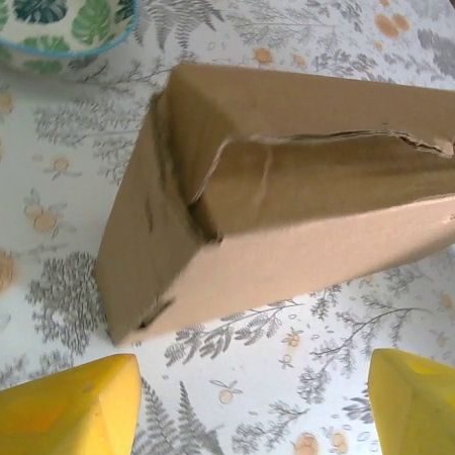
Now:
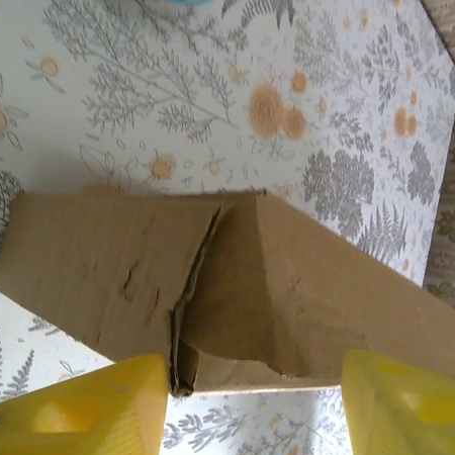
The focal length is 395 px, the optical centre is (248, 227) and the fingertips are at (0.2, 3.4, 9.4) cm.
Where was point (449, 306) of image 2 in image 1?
out of view
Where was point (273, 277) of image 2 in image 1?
[215, 95]
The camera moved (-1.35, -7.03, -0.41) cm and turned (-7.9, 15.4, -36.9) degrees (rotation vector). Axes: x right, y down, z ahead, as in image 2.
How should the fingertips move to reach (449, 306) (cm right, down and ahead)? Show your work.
In image 1: out of view, so can't triangulate
Depth ≈ 27.7 cm
Right of the camera = (x - centre x) × depth / focal length = (449 - 248) × 27.7 / 395 = 14.1 cm
Down from the camera = (y - centre y) × depth / focal length = (306 - 227) × 27.7 / 395 = 5.5 cm
From the fingertips = (right, down, depth) - fingertips = (14.1, 5.5, 27.7) - (0.2, 3.4, 9.4) = (13.9, 2.1, 18.3) cm
Between the fingers? no
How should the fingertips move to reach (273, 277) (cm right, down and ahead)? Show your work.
In image 1: (215, 95)
Lens distortion: small
Corrected for the turn = (215, 95) rotated by (7.9, -15.4, 36.9) degrees = (220, 2)
Shift in y = 2 - 277 = -275 px
Pixels from centre = 2 - 227 = -225 px
Depth = (focal length × move down - pixels from centre × move ahead) / shift = (395 × (-7.03) - (-225) × (-0.41)) / (-275) = (-2776.85 - 92.25) / (-275) = -2869.1 / (-275) = 10.4 cm
Right of the camera = (x - centre x) × depth / focal length = (273 - 248) × 10.4 / 395 = 0.7 cm
Down from the camera = (y - centre y) × depth / focal length = (277 - 227) × 10.4 / 395 = 1.3 cm
From the fingertips = (right, down, depth) - fingertips = (0.7, 1.3, 10.4) - (0.2, 3.4, 9.4) = (0.5, -2.1, 1.0) cm
Between the fingers? no
